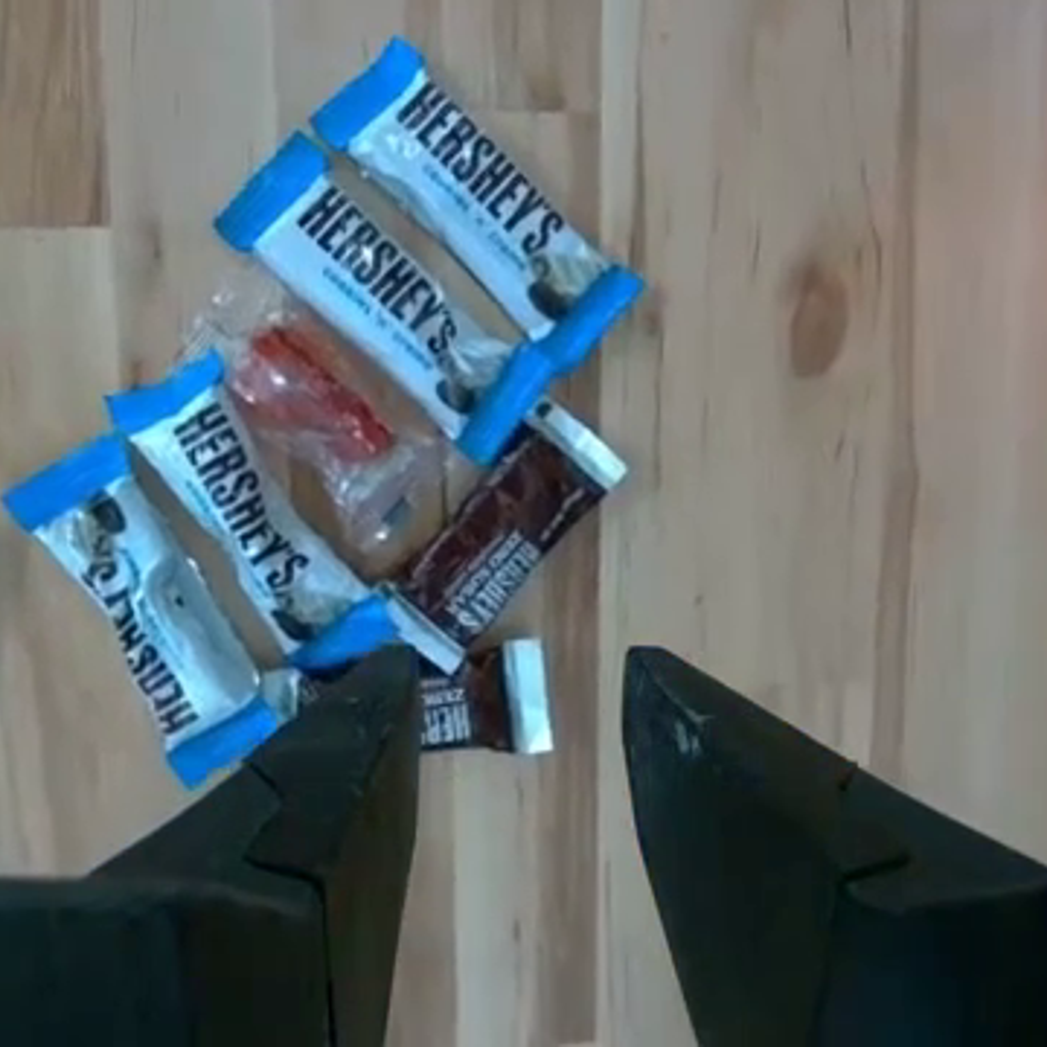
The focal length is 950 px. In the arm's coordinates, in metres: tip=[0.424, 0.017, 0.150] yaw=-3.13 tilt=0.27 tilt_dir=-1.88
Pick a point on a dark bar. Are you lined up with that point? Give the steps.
Dark bar: pixel (498, 545)
Spot straight below the gripper: (437, 552)
Offset right in the image ≈ 0.017 m
Offset up in the image ≈ 0.002 m
Image right, in the arm's axes = (cos(yaw), sin(yaw)) = (cos(-3.13), sin(-3.13)) = (-1.000, -0.012)
Image up, in the arm's axes = (-sin(yaw), cos(yaw)) = (0.012, -1.000)
Move = offset right × image right + offset up × image up = 0.017 × (-1.000, -0.012) + 0.002 × (0.012, -1.000) = (-0.017, -0.002) m
New position = tip + move = (0.424, 0.017) + (-0.017, -0.002) = (0.407, 0.015) m
Distance to move = √((-0.017)² + (-0.002)²) = 0.017 m
Lined up (within 0.02 m)? 0.017 < 0.02, so yes
